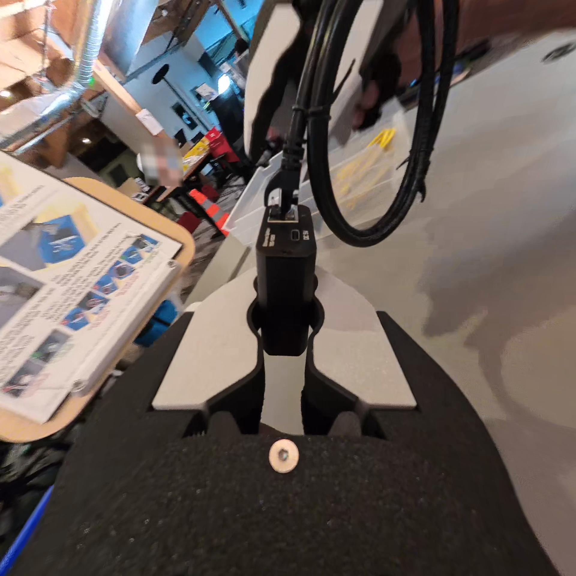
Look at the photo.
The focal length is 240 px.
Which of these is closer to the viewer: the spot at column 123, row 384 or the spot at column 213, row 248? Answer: The spot at column 123, row 384.
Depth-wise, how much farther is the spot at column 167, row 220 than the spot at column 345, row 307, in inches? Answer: 12.6 inches.
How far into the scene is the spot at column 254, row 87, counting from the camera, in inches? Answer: 6.3 inches.
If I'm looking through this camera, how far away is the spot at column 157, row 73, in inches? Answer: 154.7 inches.
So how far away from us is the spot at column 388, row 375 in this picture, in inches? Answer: 2.7 inches.
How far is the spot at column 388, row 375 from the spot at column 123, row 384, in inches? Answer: 2.9 inches.
